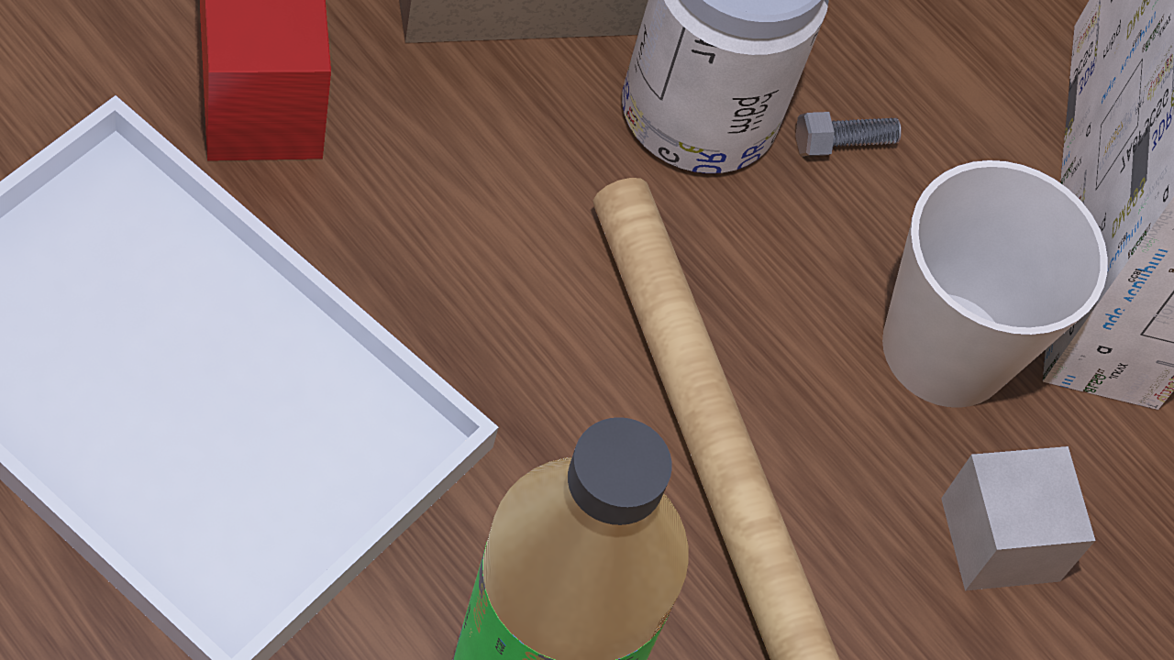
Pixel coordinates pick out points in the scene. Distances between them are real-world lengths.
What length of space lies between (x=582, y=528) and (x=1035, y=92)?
442 mm

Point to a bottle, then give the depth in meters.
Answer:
[581, 555], 0.693 meters

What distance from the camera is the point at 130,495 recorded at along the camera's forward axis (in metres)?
0.866

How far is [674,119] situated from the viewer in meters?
0.952

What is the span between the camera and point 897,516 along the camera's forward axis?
3.008 feet

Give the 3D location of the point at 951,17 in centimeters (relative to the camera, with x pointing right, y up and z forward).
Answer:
(17.1, 14.7, 105.1)

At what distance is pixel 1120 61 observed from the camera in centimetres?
95.8

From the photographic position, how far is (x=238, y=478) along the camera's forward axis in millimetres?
876

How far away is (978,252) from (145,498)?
1.180 feet

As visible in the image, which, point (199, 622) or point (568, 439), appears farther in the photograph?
point (568, 439)

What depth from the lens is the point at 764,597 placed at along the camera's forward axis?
866 millimetres

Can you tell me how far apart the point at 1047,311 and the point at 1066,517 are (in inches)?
3.69

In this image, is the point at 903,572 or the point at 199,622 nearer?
the point at 199,622

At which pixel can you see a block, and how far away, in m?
(1017, 518), 0.878 m

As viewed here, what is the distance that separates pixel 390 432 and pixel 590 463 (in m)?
0.238

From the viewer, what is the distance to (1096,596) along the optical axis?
2.996 ft

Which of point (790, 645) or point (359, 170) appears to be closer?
point (790, 645)

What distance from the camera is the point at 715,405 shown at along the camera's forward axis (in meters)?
0.900

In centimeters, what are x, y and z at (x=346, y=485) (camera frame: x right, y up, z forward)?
(-9.5, -6.1, 88.2)
